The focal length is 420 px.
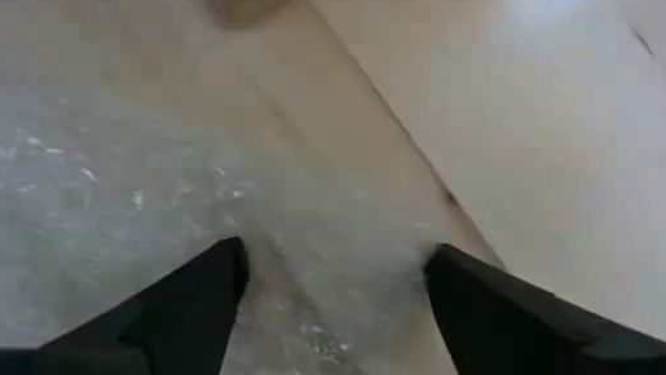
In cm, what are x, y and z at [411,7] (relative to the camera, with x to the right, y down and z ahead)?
(1.7, -4.0, 9.5)

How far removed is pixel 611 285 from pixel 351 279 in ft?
0.192

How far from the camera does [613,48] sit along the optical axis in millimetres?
99

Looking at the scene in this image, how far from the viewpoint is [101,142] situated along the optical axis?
8.6 centimetres

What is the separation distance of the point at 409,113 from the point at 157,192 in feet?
0.187

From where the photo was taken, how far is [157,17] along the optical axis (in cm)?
8.9

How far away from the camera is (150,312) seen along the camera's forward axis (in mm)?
66

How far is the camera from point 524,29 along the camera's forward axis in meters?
0.097

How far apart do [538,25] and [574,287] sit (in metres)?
0.059

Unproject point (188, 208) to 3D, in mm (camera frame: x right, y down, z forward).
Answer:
(-31, 5, 88)

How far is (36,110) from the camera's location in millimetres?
85

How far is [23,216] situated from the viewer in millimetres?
84

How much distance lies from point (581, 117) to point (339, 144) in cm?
5.5

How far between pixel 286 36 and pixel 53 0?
0.051m

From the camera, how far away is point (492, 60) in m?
0.095

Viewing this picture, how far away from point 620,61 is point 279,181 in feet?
0.268

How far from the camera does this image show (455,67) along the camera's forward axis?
9.4 centimetres

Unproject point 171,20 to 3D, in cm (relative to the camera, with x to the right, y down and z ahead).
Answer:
(-3.5, -3.6, 8.9)
